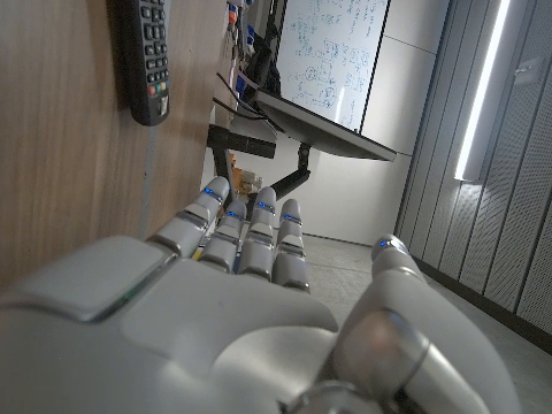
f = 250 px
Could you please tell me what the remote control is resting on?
A wooden surface

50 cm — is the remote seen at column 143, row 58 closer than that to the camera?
yes

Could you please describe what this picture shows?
A silvery robotic hand reaches out in an office-like room, seen sideways, with a wood-grain surface, a monitor on an arm, a board covered in writing and grey panelled walls.

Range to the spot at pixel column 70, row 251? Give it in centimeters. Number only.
19

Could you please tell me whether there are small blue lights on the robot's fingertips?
Yes, there are small blue lights on the fingertips.

